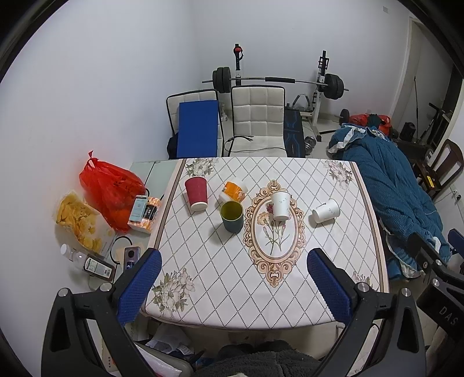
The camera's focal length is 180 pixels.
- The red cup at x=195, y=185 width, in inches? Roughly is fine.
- About 3 in.
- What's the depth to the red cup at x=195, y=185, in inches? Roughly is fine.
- 25 in, roughly.
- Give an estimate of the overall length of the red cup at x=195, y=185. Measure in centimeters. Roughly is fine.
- About 13 cm, I think.
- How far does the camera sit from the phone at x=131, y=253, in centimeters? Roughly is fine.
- Approximately 56 cm.
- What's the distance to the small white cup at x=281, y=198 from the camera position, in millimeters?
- Close to 582 mm.
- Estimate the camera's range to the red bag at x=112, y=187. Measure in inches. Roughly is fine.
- Estimated at 22 in.
